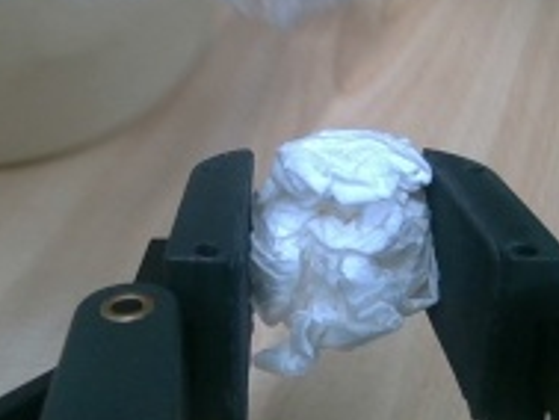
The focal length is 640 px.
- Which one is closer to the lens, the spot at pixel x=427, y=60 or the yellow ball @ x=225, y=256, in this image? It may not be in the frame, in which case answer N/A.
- N/A
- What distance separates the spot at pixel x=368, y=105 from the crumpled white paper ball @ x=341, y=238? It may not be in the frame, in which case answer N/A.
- Estimated: 4.3 inches.
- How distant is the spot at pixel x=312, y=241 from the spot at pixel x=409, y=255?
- Estimated: 0.6 inches.
